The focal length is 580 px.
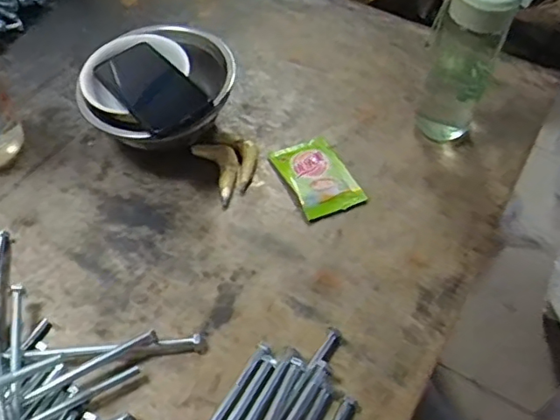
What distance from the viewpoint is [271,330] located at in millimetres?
577

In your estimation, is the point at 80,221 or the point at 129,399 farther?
the point at 80,221

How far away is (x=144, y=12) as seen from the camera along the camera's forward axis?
86.9 centimetres

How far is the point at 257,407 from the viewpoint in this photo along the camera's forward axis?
52.8 cm

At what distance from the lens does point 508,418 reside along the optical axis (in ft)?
4.175

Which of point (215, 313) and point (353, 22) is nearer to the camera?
point (215, 313)

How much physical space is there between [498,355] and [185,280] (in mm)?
986

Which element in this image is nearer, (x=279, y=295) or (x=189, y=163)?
(x=279, y=295)

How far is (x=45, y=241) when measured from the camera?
622 millimetres

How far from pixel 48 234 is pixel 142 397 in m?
0.219

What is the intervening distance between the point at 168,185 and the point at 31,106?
0.223 metres

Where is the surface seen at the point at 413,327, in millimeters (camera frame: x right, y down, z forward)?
(134, 118, 587)

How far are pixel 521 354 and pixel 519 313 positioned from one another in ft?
0.331

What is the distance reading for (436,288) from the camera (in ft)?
2.006

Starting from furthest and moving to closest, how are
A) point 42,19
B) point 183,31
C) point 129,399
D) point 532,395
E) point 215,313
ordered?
point 532,395 → point 42,19 → point 183,31 → point 215,313 → point 129,399

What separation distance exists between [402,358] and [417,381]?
0.98 inches

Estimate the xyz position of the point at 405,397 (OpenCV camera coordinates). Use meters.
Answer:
(0.117, 0.175, 0.544)

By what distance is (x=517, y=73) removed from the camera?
2.643 feet

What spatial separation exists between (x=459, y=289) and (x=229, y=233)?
25.2cm

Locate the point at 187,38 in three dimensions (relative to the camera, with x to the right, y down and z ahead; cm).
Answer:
(-11.4, -21.2, 70.6)

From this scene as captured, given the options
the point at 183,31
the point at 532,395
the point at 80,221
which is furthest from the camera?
the point at 532,395

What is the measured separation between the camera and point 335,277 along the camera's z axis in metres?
0.618

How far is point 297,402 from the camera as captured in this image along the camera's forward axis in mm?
530
